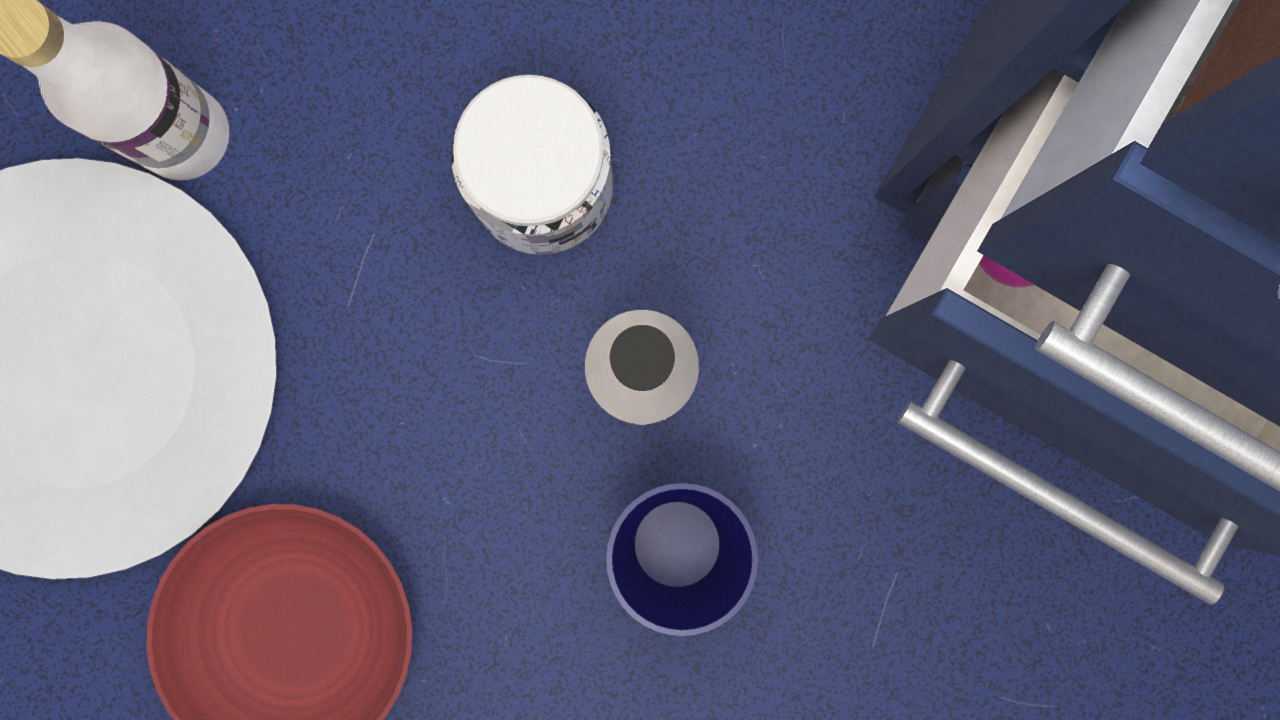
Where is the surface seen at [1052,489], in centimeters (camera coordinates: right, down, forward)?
(17.9, 5.6, 59.7)

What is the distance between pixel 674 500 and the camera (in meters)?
0.838

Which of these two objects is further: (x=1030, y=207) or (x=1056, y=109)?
(x=1056, y=109)

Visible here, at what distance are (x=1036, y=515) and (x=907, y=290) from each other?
0.267m

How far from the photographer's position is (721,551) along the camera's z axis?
0.842m

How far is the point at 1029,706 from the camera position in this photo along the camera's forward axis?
85.1 cm

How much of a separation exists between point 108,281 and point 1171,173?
69.6 cm

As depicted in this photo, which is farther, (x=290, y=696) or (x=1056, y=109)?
(x=290, y=696)

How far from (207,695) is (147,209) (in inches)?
11.80

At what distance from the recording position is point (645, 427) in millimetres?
860

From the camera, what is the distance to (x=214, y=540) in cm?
82.7

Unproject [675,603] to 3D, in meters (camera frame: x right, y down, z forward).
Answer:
(0.021, 0.143, 0.809)

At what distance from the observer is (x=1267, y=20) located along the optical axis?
0.316 metres

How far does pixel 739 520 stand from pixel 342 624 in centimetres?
26.6

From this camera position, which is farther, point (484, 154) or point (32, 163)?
point (32, 163)

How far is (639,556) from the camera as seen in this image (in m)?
0.852

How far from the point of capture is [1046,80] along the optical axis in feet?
1.983
